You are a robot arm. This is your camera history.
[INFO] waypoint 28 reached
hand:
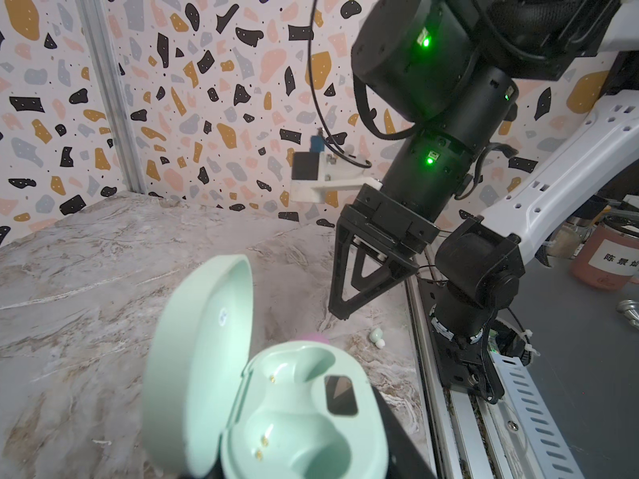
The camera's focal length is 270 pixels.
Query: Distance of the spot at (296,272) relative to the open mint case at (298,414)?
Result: 413 mm
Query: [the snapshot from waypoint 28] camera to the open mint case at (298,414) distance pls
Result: 67 mm
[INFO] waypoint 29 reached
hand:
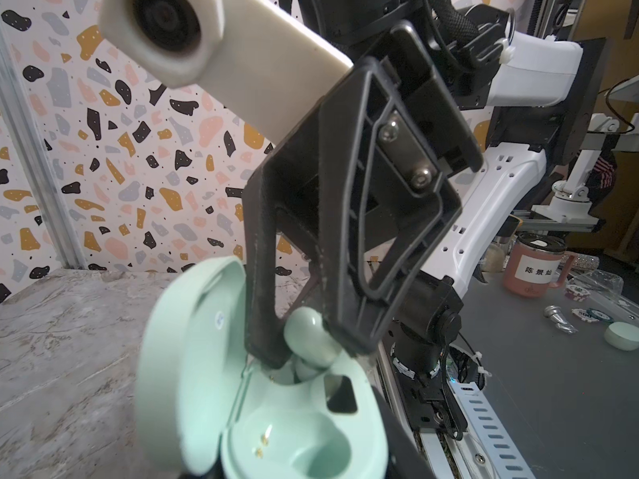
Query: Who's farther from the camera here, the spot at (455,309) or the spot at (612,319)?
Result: The spot at (612,319)
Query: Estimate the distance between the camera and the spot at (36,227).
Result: 576 mm
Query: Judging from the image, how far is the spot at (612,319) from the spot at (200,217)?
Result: 891 mm
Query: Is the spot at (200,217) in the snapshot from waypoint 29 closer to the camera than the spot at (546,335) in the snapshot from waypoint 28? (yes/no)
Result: No
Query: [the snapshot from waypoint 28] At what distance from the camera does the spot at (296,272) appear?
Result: 478 mm
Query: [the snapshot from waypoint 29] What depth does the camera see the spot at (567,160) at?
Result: 358 mm
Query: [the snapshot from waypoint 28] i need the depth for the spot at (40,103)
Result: 496 mm
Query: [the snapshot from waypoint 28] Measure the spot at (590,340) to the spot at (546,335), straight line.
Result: 66 mm
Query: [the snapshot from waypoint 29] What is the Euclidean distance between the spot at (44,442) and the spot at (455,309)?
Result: 515 mm
